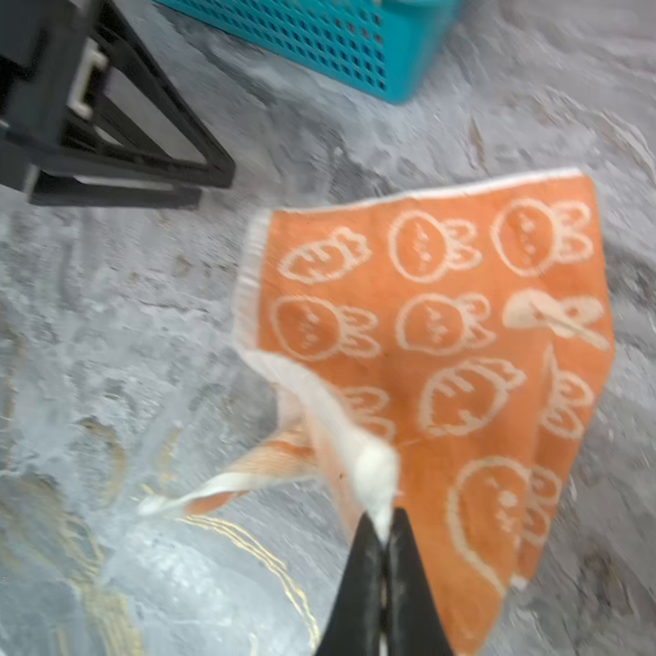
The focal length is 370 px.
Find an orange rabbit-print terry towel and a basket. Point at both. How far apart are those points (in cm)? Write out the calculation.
Orange rabbit-print terry towel: at (422, 312), depth ≈ 24.6 cm
Basket: at (367, 44), depth ≈ 25.9 cm
Offset in the image plane ≈ 18.2 cm
Depth offset = 25.9 − 24.6 = 1.3 cm
Distance = √(offset in the image plane² + depth offset²) = √(18.2² + 1.3²) = 18.2 cm
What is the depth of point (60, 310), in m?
0.25
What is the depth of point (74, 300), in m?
0.25
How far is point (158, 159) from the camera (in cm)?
16.4
